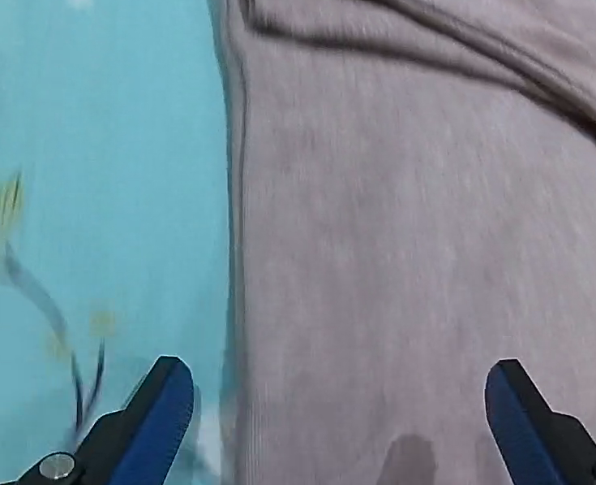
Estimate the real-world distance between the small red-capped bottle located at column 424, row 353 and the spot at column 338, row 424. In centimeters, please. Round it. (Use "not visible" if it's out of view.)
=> not visible
